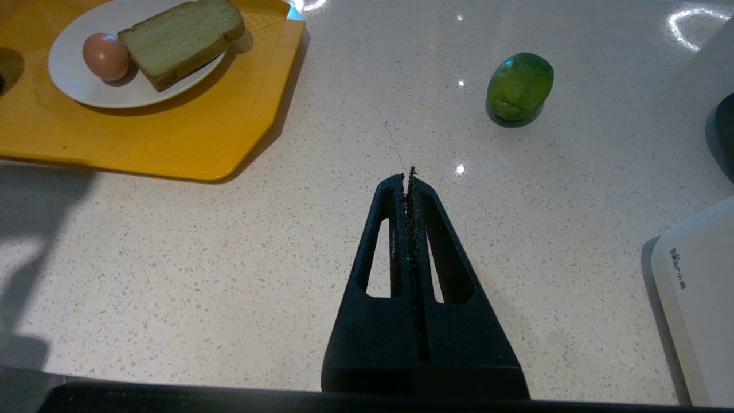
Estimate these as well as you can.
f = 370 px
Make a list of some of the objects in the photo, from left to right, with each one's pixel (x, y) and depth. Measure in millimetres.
1. white plate: [67, 69]; 426 mm
2. brown egg: [105, 55]; 405 mm
3. bread slice: [168, 46]; 432 mm
4. yellow tray: [204, 132]; 408 mm
5. green fruit: [520, 85]; 383 mm
6. white plastic appliance: [692, 263]; 282 mm
7. dark round object: [723, 119]; 420 mm

